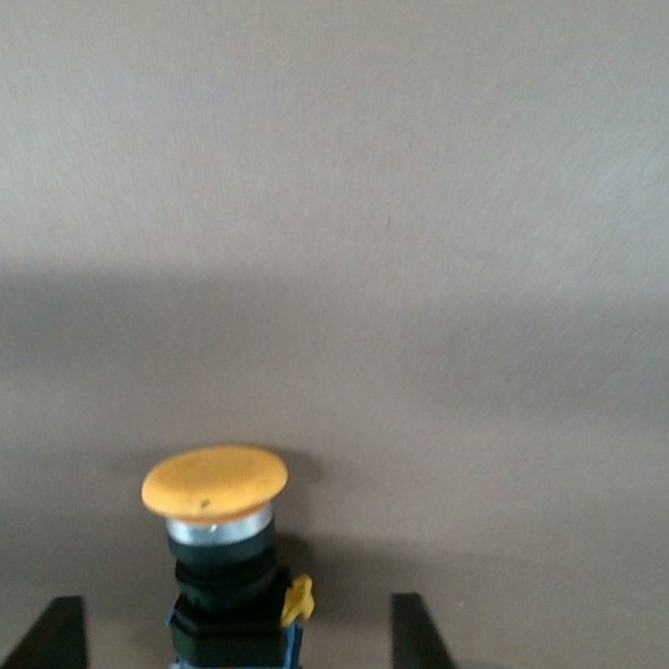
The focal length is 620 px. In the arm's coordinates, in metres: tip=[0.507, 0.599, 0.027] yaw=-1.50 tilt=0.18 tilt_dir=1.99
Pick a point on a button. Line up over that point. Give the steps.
Button: pixel (223, 594)
Where the gripper would land: (238, 611)
Error right in the image ≈ -0.002 m
Error up in the image ≈ 0.007 m
Image right, in the arm's axes = (cos(yaw), sin(yaw)) = (cos(-1.50), sin(-1.50)) = (0.071, -0.997)
Image up, in the arm's axes = (-sin(yaw), cos(yaw)) = (0.997, 0.071)
Move = error right · image right + error up · image up = -0.002 · (0.071, -0.997) + 0.007 · (0.997, 0.071) = (0.007, 0.002) m
Target = tip + move = (0.507, 0.599) + (0.007, 0.002) = (0.514, 0.601) m
Distance to move = √(0.007² + 0.002²) = 0.007 m
Already lined up (within 0.02 m)? 0.007 < 0.02, so yes
